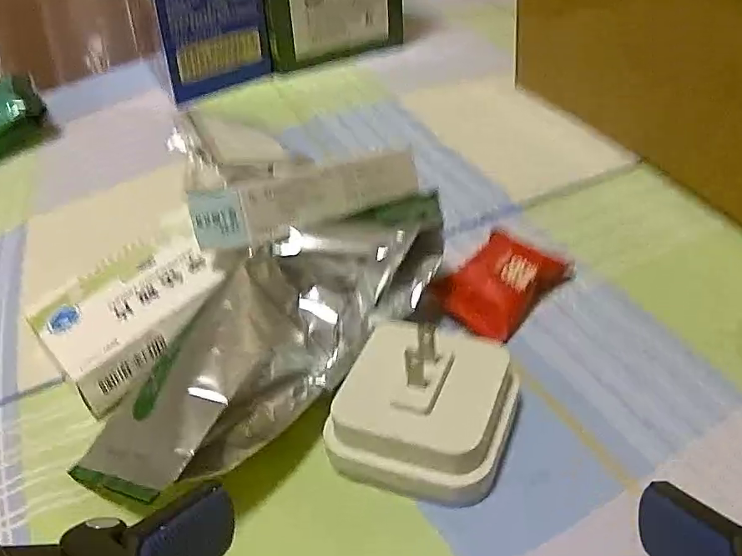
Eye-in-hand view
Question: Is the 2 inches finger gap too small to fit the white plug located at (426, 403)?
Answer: yes

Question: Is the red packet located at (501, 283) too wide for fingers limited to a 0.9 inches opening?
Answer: yes

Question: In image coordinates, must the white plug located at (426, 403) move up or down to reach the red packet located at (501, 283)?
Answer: up

